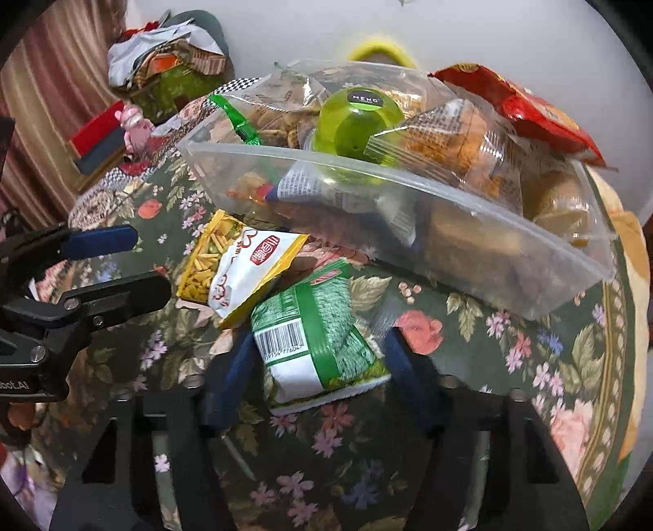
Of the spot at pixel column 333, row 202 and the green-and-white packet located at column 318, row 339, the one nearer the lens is the green-and-white packet located at column 318, row 339.
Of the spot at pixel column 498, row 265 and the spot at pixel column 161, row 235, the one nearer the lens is the spot at pixel column 498, row 265.
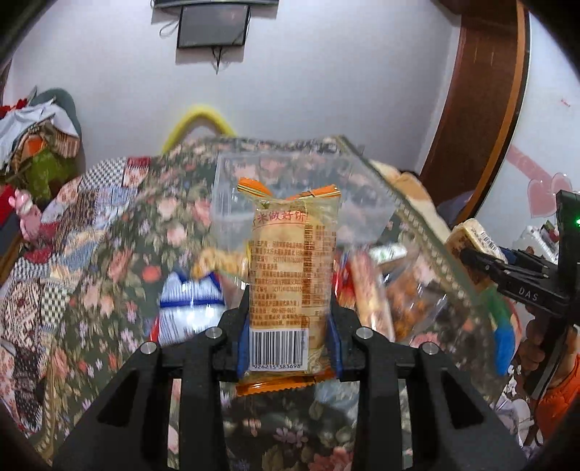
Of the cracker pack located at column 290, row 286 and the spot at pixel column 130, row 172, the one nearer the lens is the cracker pack located at column 290, row 286.
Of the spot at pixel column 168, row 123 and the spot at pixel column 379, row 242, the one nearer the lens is the spot at pixel column 379, row 242.
